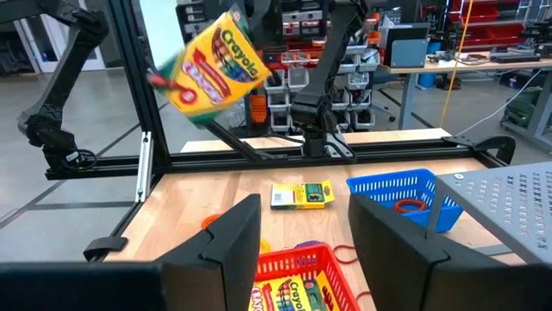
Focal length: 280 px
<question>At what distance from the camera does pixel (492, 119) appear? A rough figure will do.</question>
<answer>approx. 2.9 m</answer>
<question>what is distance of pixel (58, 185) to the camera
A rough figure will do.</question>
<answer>approx. 2.3 m</answer>
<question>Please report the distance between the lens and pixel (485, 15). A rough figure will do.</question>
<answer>approx. 3.5 m</answer>
